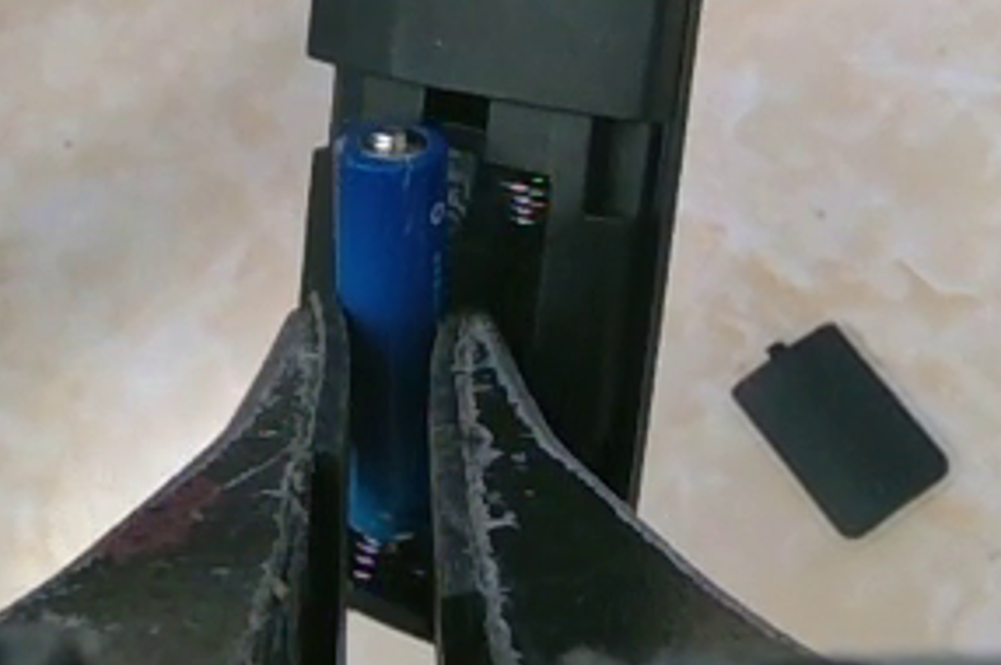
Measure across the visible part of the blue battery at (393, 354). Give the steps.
True size ≈ 3.8 cm
Opposite edges: (393, 124), (393, 540)
Apparent size = 540 - 124 = 416 px
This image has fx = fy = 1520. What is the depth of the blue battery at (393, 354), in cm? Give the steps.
Depth = focal length · true size / apparent size = 1520 · 3.8 / 416 = 13.9 cm
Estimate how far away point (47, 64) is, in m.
0.58
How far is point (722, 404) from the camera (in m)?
0.46
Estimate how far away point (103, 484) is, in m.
0.49
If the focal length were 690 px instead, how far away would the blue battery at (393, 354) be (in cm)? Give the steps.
Depth = focal length · true size / apparent size = 690 · 3.8 / 416 = 6.3 cm
